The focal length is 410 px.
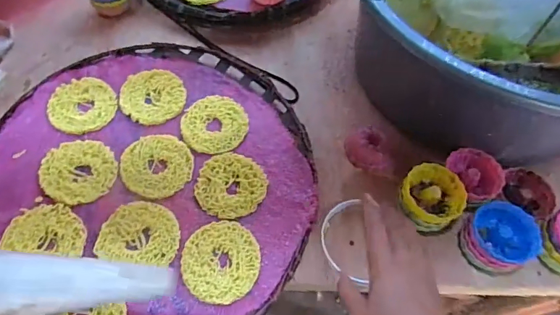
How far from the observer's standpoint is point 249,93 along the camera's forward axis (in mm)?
526

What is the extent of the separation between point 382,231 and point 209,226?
17.8 cm

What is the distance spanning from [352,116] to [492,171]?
0.18 m

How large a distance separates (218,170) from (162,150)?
0.233ft

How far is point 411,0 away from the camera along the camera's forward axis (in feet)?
1.92

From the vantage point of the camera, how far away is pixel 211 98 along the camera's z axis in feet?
1.67

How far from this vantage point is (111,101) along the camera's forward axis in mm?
502

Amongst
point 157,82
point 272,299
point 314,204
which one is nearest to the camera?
point 272,299

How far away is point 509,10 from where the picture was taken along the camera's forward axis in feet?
1.68

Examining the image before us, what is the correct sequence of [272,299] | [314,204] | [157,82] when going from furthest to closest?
[157,82]
[314,204]
[272,299]

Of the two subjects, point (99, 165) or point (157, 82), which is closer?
point (99, 165)

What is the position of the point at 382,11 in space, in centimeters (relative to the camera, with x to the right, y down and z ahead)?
(10.3, -14.8, 40.4)

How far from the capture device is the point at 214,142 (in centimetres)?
48.8

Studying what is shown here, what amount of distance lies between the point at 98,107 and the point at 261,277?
11.18 inches

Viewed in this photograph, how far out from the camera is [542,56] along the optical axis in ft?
1.75

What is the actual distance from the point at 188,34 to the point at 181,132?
0.19m

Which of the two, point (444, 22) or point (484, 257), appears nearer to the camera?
point (484, 257)

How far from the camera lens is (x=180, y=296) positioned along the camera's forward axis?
410 millimetres

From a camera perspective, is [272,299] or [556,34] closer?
[272,299]

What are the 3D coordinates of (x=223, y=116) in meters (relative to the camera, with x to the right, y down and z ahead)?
(-0.071, -0.051, 0.502)

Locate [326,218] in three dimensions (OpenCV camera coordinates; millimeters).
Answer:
(50, 66, 464)

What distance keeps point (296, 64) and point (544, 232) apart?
35.7 centimetres

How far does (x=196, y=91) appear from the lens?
1.697 feet
